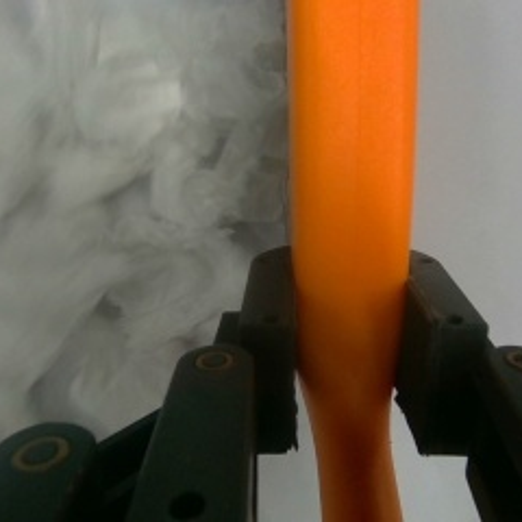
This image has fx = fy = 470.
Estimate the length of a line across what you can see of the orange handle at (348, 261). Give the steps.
True size: about 2.1 cm
Edges: (294, 261), (407, 261)
Apparent size = 407 - 294 = 113 px
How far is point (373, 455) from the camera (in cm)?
9.6
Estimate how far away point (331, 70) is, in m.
0.079
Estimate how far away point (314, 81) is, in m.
0.080
